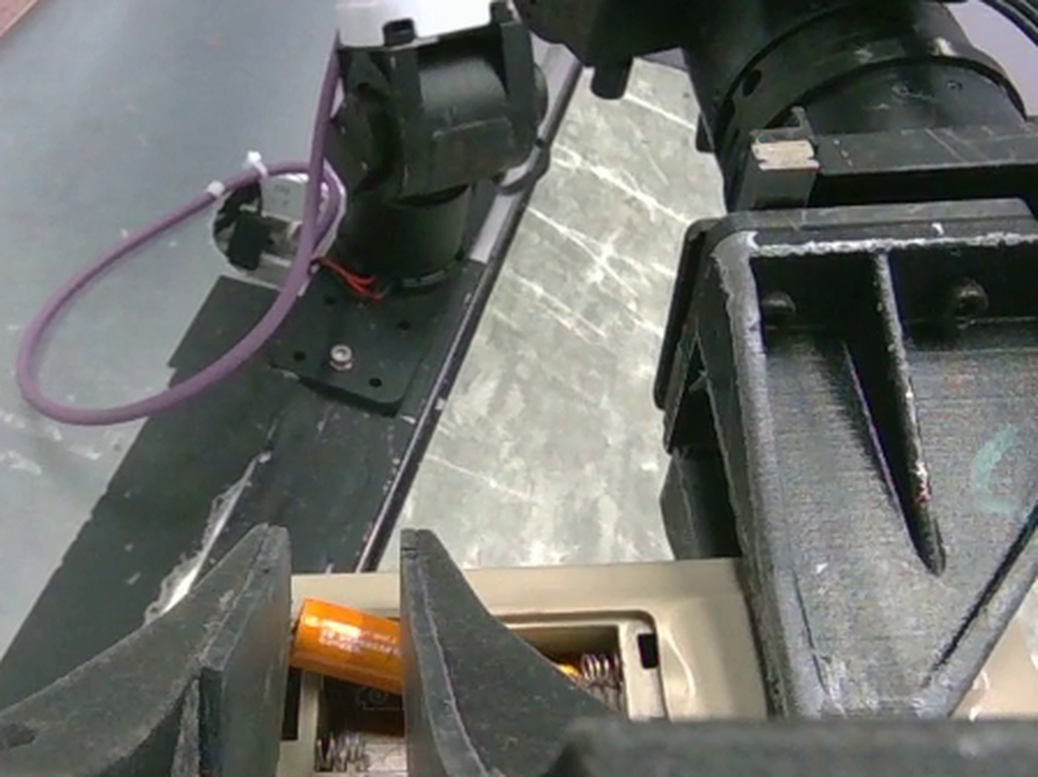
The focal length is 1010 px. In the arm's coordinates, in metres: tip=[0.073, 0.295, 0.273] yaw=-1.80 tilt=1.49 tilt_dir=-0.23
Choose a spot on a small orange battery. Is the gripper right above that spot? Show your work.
Small orange battery: pixel (343, 639)
Spot straight below the gripper: (336, 586)
Offset right in the image ≈ 0.001 m
Offset up in the image ≈ -0.012 m
Image right, in the arm's axes = (cos(yaw), sin(yaw)) = (cos(-1.80), sin(-1.80)) = (-0.227, -0.974)
Image up, in the arm's axes = (-sin(yaw), cos(yaw)) = (0.974, -0.227)
Move = offset right * image right + offset up * image up = 0.001 * (-0.227, -0.974) + (-0.012) * (0.974, -0.227) = (-0.012, 0.002) m
Target = tip + move = (0.073, 0.295) + (-0.012, 0.002) = (0.061, 0.297) m
Length of the move = sqrt((-0.012)^2 + 0.002^2) = 0.012 m
Lined up (within 0.02 m)? 0.012 < 0.02, so yes
